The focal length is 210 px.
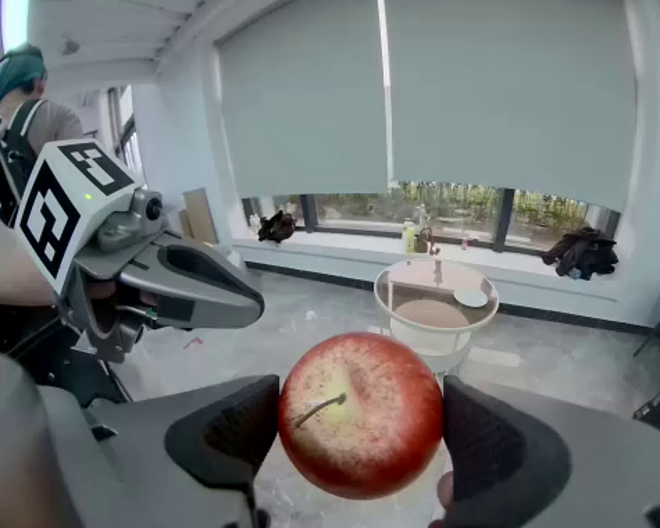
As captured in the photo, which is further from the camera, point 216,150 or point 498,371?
point 216,150

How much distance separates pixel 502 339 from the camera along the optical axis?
114.6 centimetres

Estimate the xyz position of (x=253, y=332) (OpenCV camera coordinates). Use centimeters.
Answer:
(-62.4, 54.7, 161.7)

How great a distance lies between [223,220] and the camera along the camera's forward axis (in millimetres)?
2573

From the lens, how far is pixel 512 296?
1258 mm

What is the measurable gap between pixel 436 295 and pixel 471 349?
1.965 feet

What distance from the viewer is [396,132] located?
1.402 meters

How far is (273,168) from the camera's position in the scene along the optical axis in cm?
211.6

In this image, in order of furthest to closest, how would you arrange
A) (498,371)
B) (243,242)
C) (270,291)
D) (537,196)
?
(243,242) → (270,291) → (537,196) → (498,371)

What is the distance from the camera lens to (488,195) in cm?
139.4

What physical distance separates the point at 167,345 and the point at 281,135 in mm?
2193

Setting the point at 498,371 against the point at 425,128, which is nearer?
the point at 498,371

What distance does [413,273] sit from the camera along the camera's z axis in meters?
1.230

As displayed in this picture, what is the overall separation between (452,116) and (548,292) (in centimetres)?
149.7

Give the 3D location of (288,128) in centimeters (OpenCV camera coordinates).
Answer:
(-42.0, -129.1, 182.8)

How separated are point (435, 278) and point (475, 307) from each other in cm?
35.4

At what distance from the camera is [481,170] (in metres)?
1.211
